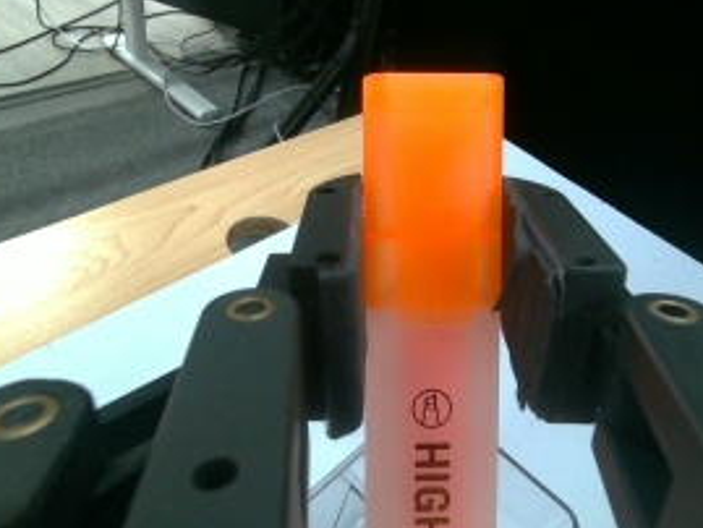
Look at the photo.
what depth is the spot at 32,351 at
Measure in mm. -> 274 mm
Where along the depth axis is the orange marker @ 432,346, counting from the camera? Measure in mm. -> 101 mm
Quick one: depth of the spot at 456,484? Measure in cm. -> 10.2 cm
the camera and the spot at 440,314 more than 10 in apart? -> No
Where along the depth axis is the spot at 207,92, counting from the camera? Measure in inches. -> 67.3 in
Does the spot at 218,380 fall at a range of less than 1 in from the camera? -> No
